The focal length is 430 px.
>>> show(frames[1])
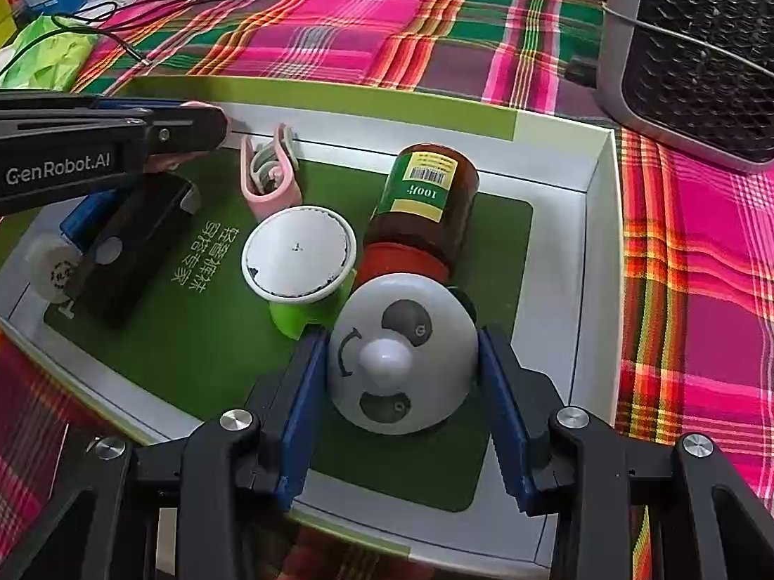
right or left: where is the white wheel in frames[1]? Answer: left
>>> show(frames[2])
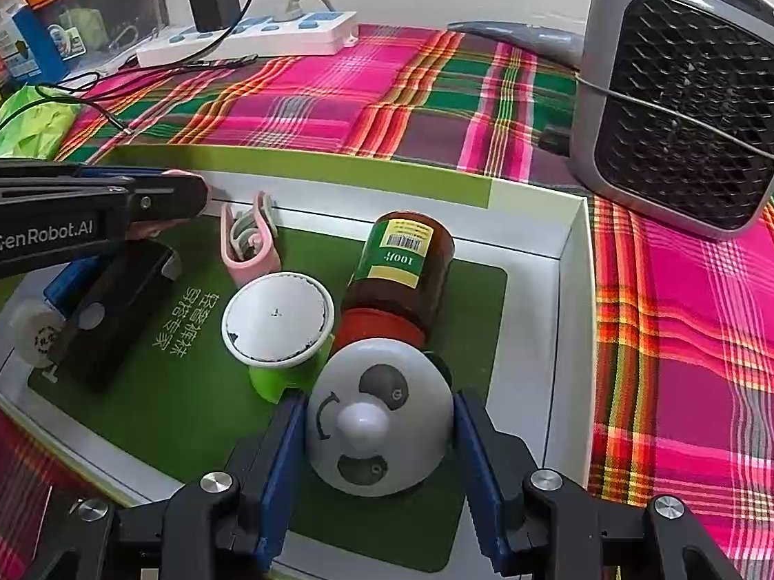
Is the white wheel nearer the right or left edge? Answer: left
